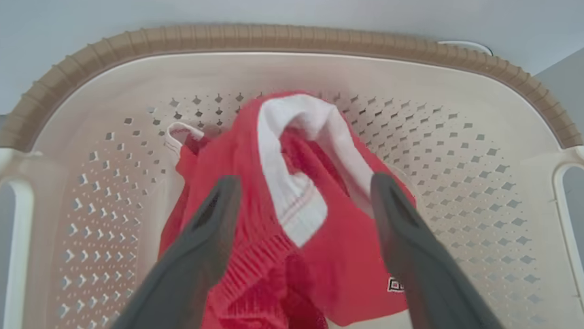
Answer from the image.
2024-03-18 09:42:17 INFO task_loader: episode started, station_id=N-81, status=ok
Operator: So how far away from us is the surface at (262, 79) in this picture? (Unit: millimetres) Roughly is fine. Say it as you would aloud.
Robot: Two hundred four millimetres
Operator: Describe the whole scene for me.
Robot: The camera looks down into a pale plastic basket with perforated sides and a brown rim. A crumpled red piece of fabric with white trim lies inside it. Two dark, blurry gripper fingers reach in from the bottom of the frame.
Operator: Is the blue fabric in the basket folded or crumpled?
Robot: The fabric is red, not blue, and it's crumpled.
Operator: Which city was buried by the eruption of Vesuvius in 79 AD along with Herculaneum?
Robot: Pompeii
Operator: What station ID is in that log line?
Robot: N-81
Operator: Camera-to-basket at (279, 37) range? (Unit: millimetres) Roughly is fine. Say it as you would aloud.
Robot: One hundred eighty millimetres
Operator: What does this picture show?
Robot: A gripper's view of a red and white cloth item lying in a light-coloured laundry-style basket.
